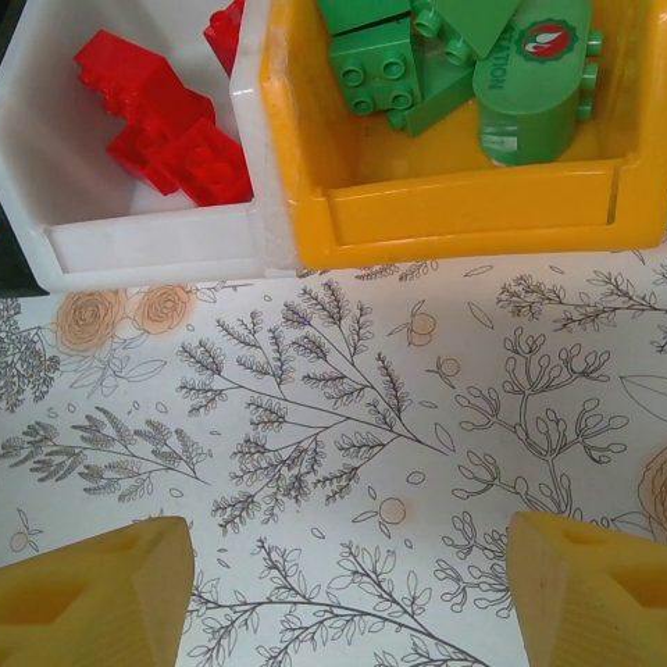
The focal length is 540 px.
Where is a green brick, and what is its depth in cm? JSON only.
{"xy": [377, 59], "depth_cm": 20.1}
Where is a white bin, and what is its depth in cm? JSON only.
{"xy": [93, 228], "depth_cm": 21.5}
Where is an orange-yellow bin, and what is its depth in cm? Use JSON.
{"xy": [377, 195], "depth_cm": 17.9}
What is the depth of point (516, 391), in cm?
18.9
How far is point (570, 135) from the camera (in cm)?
20.8
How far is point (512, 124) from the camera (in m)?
0.197
